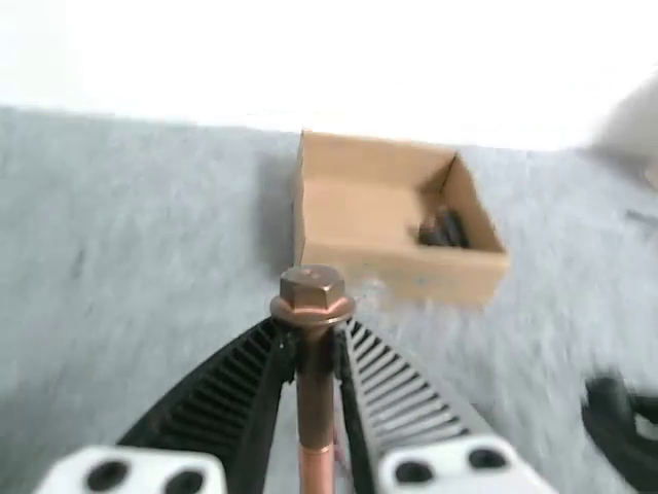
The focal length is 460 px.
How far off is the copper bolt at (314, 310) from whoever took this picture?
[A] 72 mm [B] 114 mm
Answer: [B]
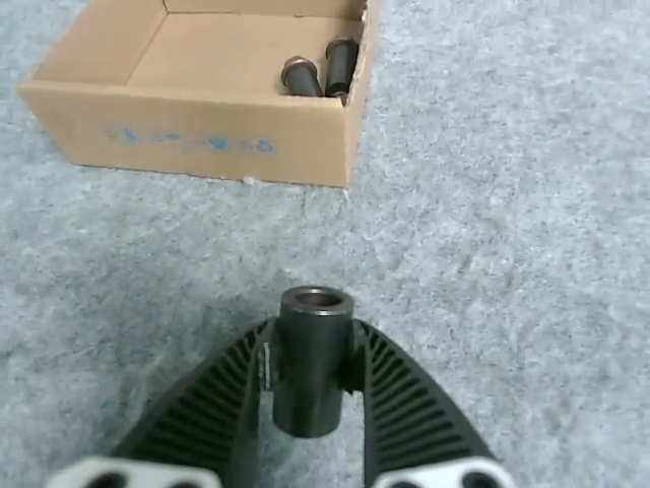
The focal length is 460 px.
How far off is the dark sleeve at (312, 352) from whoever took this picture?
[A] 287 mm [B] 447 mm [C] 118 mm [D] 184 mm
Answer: [C]
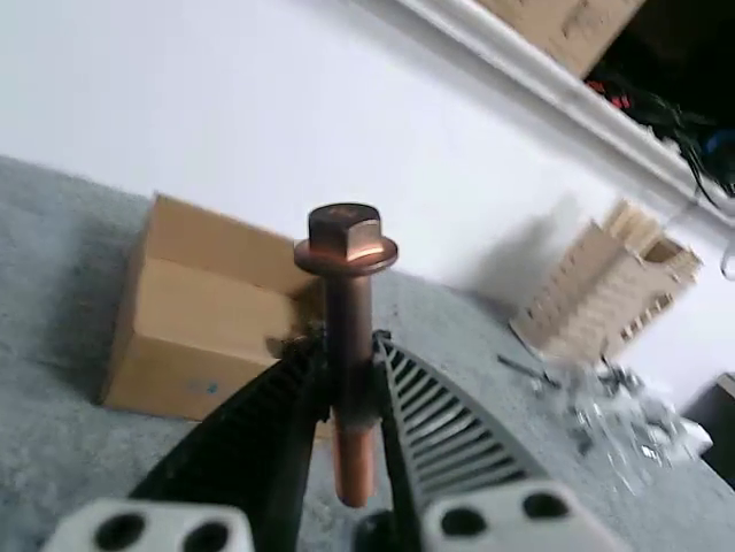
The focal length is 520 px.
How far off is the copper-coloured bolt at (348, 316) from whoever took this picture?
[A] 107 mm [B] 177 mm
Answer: [A]
